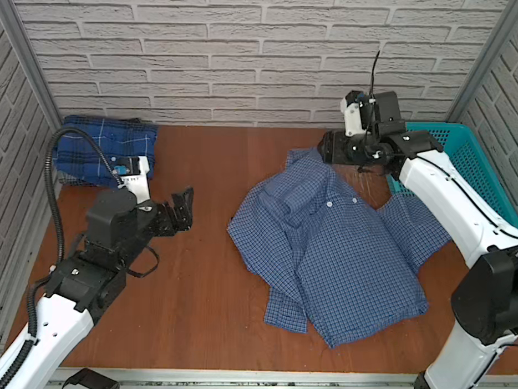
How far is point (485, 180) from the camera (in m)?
1.03
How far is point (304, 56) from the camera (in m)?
1.07
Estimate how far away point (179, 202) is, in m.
0.67
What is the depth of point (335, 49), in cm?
107.7
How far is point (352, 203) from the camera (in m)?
1.01
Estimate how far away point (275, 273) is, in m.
0.89
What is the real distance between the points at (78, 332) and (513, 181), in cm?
100.6
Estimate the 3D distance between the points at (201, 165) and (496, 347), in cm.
83.0
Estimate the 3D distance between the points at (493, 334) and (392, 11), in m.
0.78
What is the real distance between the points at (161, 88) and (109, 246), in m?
0.71
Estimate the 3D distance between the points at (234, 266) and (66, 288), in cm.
49.3
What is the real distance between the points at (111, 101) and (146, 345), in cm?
69.9
